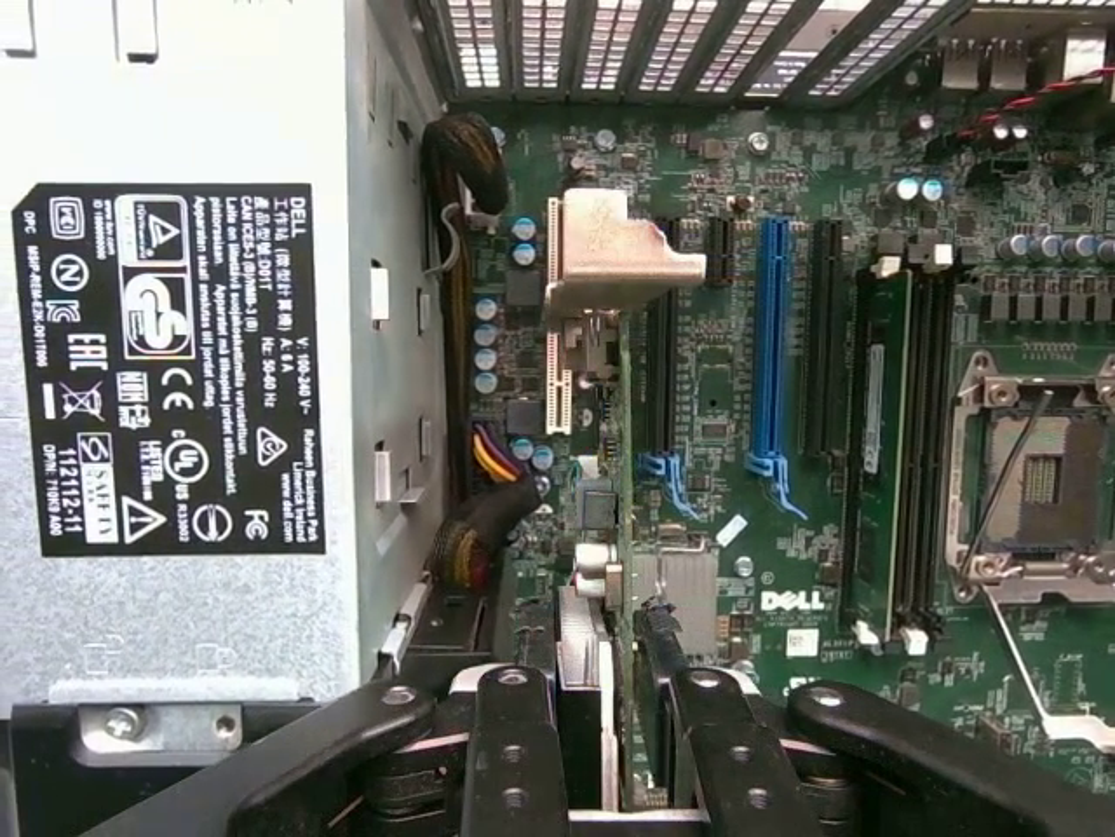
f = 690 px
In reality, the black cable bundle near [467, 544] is 1.7 centimetres wide.
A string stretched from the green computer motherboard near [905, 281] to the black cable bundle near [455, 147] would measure 15.8 centimetres.
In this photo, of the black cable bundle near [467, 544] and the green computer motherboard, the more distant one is the green computer motherboard.
